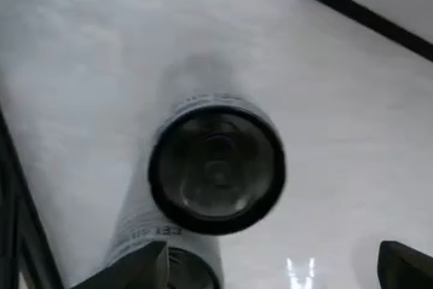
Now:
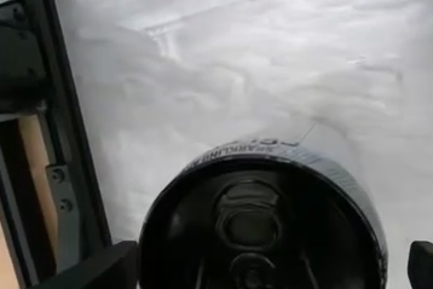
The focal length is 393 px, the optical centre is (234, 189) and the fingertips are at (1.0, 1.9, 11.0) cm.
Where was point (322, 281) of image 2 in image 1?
[252, 173]
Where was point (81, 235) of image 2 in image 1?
out of view
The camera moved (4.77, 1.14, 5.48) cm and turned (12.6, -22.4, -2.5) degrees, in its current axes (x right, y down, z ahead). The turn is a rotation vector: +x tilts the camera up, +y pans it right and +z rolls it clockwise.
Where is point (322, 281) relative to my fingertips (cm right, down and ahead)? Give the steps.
In image 1: (252, 173)
Lens distortion: small
Without the rotation = (252, 173) rotated by (-12.6, 22.4, 2.5) degrees = (419, 269)
Disparity in x = 419 - 322 = 97 px
Pixels from centre = 419 - 234 = 185 px
Depth = (focal length * move right - pixels from centre * move ahead) / disparity = (393 * 4.77 - 185 * 5.48) / 97 = (1874.61 - 1013.8) / 97 = 860.81 / 97 = 8.9 cm
Right of the camera = (x - centre x) * depth / focal length = (322 - 234) * 8.9 / 393 = 2.0 cm
Down from the camera = (y - centre y) * depth / focal length = (281 - 189) * 8.9 / 393 = 2.1 cm
From the fingertips = (right, down, depth) - fingertips = (2.0, 2.1, 8.9) - (1.0, 1.9, 11.0) = (1.0, 0.2, -2.1) cm
Would closing now pinch that exact spot? yes
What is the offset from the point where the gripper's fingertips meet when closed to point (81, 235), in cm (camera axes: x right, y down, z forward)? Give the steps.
In image 1: out of view, so can't triangulate
Depth by eye ~ 24.7 cm
Right of the camera = (x - centre x) * depth / focal length = (81 - 234) * 24.7 / 393 = -9.6 cm
Down from the camera = (y - centre y) * depth / focal length = (235 - 189) * 24.7 / 393 = 2.9 cm
From the fingertips = (right, down, depth) - fingertips = (-9.6, 2.9, 24.7) - (1.0, 1.9, 11.0) = (-10.6, 1.0, 13.7) cm
Would closing now pinch that exact spot? no
